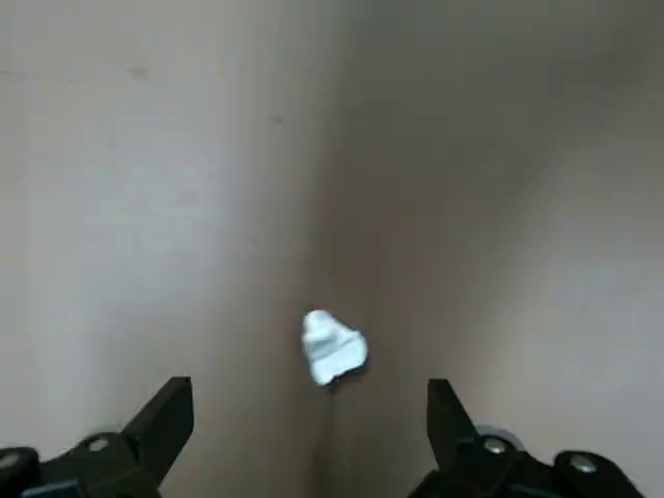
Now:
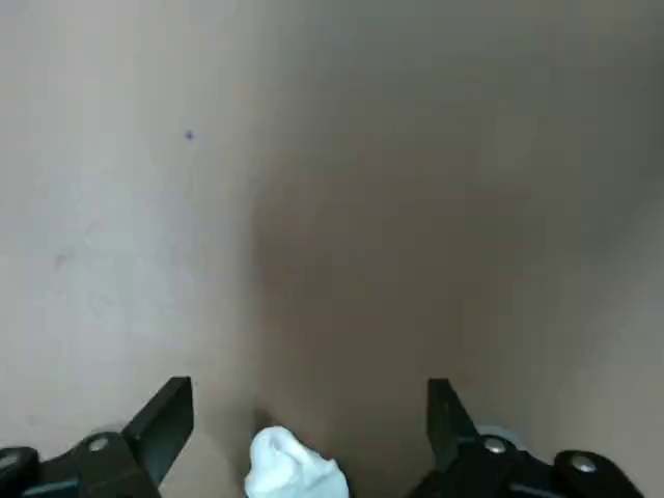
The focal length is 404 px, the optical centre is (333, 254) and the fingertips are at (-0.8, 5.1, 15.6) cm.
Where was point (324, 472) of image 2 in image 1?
[350, 336]
